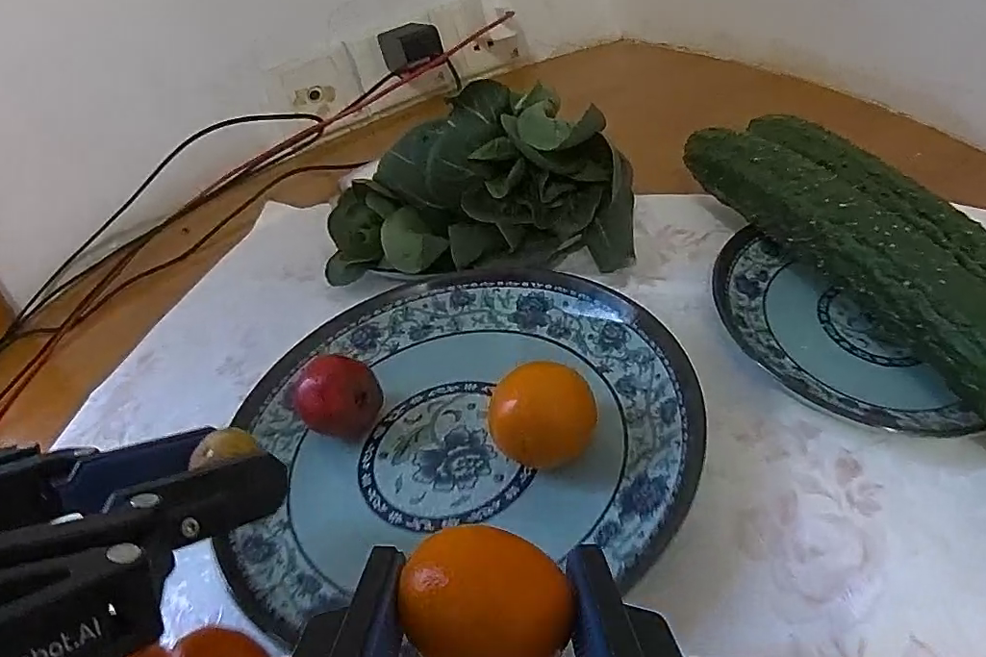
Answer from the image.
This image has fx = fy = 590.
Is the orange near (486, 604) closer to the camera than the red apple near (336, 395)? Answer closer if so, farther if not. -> closer
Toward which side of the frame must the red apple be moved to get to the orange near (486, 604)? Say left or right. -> right
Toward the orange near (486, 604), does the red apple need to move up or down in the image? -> down
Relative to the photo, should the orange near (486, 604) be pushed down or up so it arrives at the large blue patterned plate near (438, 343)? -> up
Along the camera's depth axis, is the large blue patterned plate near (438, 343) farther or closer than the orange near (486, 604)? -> farther
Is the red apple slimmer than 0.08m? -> yes
